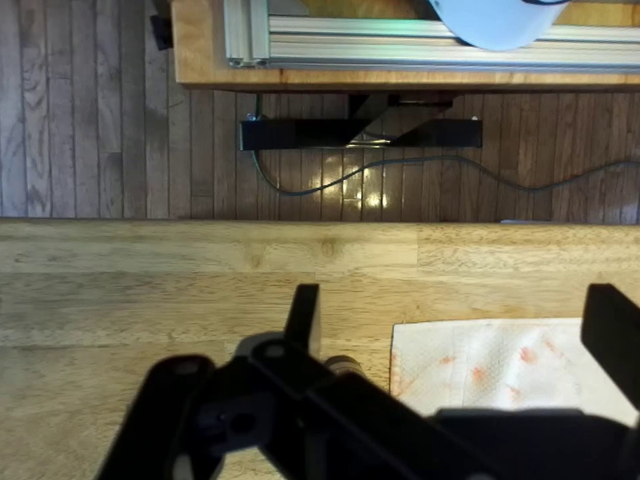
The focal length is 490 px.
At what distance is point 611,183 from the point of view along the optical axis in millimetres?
1407

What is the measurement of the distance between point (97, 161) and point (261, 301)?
105.7 cm

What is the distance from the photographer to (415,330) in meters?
0.465

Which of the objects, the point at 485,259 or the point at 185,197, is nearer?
the point at 485,259

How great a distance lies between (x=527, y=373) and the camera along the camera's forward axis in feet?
1.546

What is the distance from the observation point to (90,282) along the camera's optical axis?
0.456 m

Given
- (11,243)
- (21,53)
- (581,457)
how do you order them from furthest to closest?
(21,53) > (11,243) > (581,457)

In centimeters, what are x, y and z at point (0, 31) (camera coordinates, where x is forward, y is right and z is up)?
(130.5, -79.7, 52.3)

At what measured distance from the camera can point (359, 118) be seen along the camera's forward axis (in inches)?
40.79

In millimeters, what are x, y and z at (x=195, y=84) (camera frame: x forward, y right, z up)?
(491, -120, 152)

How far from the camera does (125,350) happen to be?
0.462 meters

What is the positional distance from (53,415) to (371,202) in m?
1.021

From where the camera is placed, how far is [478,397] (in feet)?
1.546

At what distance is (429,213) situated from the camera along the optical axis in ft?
4.540

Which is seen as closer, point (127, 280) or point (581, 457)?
point (581, 457)

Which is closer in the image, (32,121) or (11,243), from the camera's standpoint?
(11,243)

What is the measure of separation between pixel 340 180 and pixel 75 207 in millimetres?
705

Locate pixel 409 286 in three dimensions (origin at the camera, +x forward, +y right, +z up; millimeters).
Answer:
(465, 86, -45)

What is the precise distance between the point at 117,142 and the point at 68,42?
0.887 feet

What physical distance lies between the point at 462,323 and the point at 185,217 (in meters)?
1.034

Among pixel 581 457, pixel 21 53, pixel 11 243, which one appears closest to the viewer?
pixel 581 457

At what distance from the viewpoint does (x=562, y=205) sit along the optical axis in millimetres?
1404

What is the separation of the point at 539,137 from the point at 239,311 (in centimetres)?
122.0
